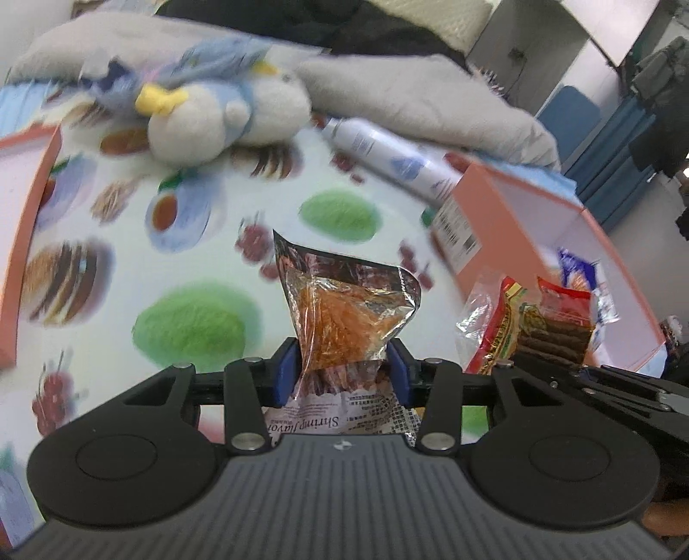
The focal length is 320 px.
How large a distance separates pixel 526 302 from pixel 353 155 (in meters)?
0.355

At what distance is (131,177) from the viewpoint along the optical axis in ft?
0.991

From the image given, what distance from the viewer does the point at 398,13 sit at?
1406mm

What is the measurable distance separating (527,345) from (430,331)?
0.150m

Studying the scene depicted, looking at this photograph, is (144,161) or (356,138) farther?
(356,138)

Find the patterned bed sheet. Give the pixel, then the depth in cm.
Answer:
[129,241], 26.0 cm

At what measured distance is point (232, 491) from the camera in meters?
0.044

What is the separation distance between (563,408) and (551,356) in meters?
0.131

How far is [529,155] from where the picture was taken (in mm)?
791

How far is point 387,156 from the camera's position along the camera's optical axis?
0.447 m

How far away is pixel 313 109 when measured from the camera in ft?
1.737

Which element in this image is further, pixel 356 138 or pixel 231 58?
pixel 356 138

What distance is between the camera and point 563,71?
4.565 ft

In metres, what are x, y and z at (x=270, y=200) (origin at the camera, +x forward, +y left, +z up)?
(0.362, 0.086, 0.081)

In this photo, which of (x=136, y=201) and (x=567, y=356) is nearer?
(x=567, y=356)

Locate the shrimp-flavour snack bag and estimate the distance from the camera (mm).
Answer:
(347, 319), 160 mm

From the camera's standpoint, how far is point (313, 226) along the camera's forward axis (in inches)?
14.22

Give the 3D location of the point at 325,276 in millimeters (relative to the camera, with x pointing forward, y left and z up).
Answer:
(169, 10, -3)

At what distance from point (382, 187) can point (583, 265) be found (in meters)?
0.321
